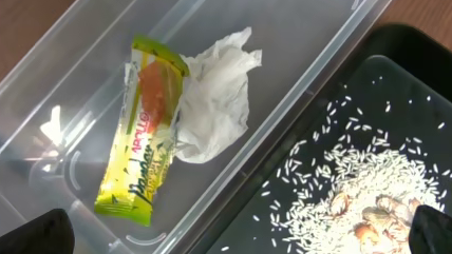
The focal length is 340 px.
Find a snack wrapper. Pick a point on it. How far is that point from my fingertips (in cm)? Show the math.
Where the fingertips would meet: pixel (233, 239), depth ≈ 9.5 cm
Snack wrapper: pixel (148, 140), depth ≈ 24.0 cm
Ahead = object depth - fingertip depth = 24.0 - 9.5 = 14.5 cm
Right of the fingertips ≈ -6.0 cm
Down from the fingertips ≈ -1.6 cm
Total distance = sqrt(ahead^2 + right^2 + down^2) = sqrt(14.5^2 + (-6.0)^2 + (-1.6)^2) = 15.8 cm
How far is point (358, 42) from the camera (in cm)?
27.5
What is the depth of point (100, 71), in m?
0.264
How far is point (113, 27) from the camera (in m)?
0.235
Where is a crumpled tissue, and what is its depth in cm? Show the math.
Position in the image: (217, 103)
Edge pixels: (211, 158), (225, 37)
Size in the image = sqrt((225 - 211)^2 + (158 - 37)^2) = 122 px
Physical size ≈ 9.3 cm
Distance from the camera = focal length * physical size / size in the image = 340 * 9.3 / 122 = 25.9 cm
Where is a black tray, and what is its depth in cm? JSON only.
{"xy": [248, 252], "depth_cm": 25.8}
